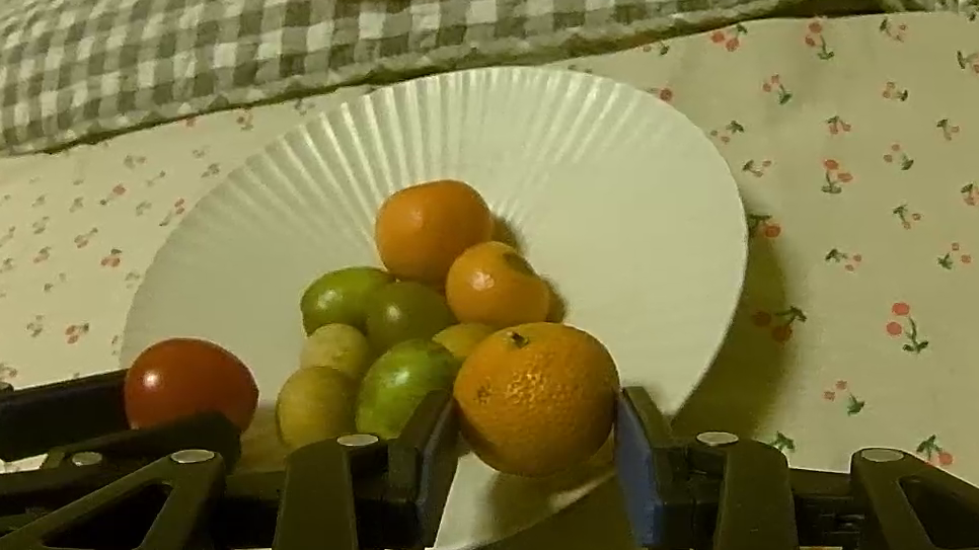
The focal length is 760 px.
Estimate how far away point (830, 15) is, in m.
0.332
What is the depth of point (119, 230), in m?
0.352
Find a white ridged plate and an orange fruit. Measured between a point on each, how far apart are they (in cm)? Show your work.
White ridged plate: pixel (611, 189), depth ~ 26.1 cm
Orange fruit: pixel (425, 226), depth ~ 24.9 cm
Difference in the image plane ~ 6.4 cm
Depth difference = 26.1 - 24.9 = 1.2 cm
Total distance = sqrt(difference in the image plane**2 + depth difference**2) = sqrt(6.4**2 + 1.2**2) = 6.5 cm
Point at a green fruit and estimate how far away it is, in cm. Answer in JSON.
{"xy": [413, 368], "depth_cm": 18.7}
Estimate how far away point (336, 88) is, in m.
0.389
